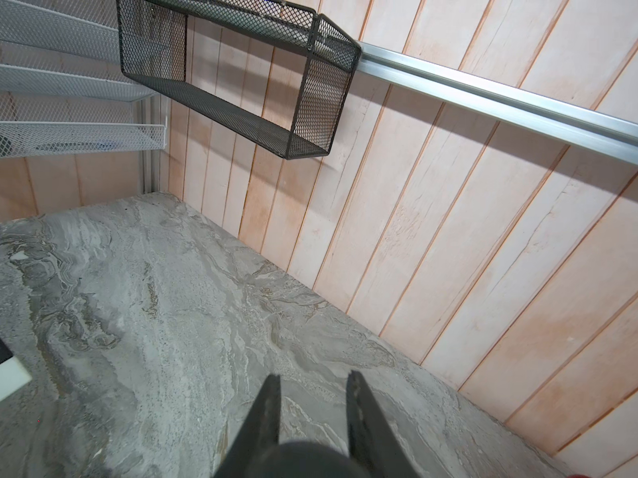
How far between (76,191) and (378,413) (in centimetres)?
72.6

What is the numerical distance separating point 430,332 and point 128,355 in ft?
1.436

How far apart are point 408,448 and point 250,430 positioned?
37.1 cm

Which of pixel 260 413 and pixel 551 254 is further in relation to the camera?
pixel 551 254

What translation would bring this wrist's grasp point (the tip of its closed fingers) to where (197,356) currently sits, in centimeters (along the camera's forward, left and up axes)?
(26.3, 16.4, -9.8)

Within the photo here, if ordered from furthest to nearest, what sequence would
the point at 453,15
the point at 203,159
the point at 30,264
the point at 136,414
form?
1. the point at 203,159
2. the point at 30,264
3. the point at 453,15
4. the point at 136,414

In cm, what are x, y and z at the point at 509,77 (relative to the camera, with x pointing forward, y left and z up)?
(31.1, -22.1, 17.5)

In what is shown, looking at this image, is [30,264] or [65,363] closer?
[65,363]

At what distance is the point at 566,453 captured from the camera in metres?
0.388

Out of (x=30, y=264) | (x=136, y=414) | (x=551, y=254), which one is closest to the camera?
(x=136, y=414)

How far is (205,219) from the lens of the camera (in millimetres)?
624

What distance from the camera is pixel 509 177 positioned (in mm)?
339

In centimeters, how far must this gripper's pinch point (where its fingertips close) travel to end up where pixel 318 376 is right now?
32.3

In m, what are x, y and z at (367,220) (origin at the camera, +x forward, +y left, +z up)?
(0.445, -0.079, 0.030)

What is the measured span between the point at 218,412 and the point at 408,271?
32.2cm

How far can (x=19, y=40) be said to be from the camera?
367 mm

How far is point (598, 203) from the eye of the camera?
0.307m

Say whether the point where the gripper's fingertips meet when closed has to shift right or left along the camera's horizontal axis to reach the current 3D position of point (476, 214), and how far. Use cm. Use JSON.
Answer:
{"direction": "right", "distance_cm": 21.6}

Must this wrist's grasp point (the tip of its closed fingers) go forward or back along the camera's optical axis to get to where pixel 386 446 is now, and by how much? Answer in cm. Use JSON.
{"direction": "back", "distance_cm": 3.5}

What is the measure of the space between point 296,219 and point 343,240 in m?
0.101

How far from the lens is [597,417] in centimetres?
36.2

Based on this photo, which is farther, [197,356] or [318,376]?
[318,376]

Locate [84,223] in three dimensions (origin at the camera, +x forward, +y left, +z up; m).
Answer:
(0.497, 0.442, 0.028)

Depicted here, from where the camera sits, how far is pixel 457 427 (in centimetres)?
38.9

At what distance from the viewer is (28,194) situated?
1.614 ft

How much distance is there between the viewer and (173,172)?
65.2 centimetres

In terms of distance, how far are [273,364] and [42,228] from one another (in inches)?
18.14
